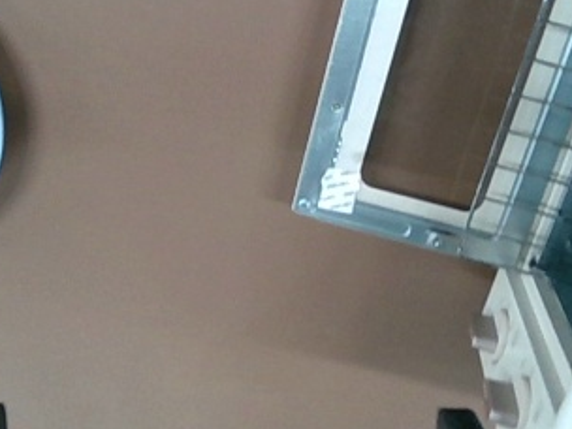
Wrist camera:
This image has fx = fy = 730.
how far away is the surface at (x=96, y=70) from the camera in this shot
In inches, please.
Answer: The camera is 20.8 in from the surface at (x=96, y=70).
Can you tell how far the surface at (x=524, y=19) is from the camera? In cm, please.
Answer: Approximately 49.1 cm.
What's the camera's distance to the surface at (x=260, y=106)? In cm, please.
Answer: Depth: 52.9 cm.
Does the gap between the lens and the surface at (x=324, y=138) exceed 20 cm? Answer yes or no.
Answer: Yes
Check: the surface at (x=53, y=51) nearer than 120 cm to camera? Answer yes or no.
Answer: Yes
